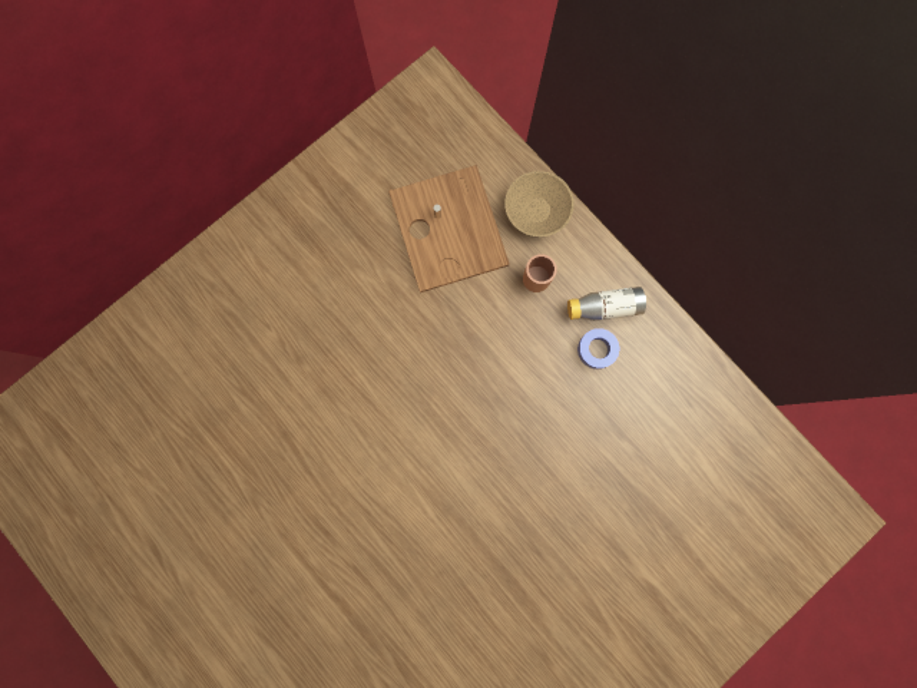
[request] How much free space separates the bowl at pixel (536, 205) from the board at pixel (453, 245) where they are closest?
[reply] 0.025 meters
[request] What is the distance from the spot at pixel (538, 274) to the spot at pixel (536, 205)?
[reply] 0.112 meters
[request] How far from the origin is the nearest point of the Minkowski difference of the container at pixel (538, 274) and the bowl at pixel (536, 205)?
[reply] 0.036 meters
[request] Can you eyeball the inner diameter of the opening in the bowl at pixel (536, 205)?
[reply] 0.098 meters
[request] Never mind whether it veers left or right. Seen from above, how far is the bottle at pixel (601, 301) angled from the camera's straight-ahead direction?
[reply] 84°
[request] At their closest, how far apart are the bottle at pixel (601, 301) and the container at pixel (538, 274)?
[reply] 0.036 meters
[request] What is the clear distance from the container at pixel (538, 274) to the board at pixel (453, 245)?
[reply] 0.025 meters
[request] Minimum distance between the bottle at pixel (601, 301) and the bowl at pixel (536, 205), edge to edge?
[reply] 0.101 meters
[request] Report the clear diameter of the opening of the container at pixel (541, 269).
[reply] 0.037 meters
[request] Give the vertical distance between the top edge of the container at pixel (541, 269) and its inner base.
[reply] 0.051 meters
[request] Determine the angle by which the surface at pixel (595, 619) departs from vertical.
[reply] 90°
